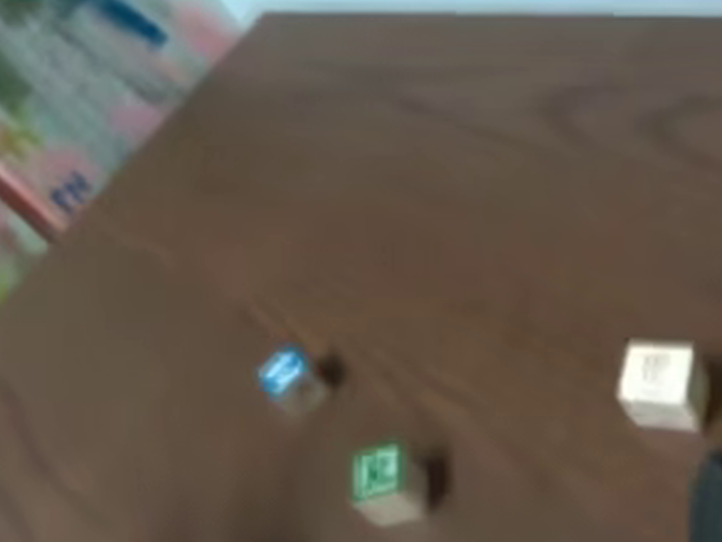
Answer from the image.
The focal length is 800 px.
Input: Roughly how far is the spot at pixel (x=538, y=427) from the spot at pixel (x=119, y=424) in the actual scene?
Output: 341 millimetres
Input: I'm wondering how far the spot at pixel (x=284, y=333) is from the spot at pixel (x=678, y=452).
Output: 287 millimetres
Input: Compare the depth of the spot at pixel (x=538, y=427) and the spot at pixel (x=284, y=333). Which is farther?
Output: the spot at pixel (x=284, y=333)
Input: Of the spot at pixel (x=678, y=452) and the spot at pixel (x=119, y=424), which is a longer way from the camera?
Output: the spot at pixel (x=119, y=424)
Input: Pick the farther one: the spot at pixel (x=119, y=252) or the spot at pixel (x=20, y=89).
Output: the spot at pixel (x=20, y=89)
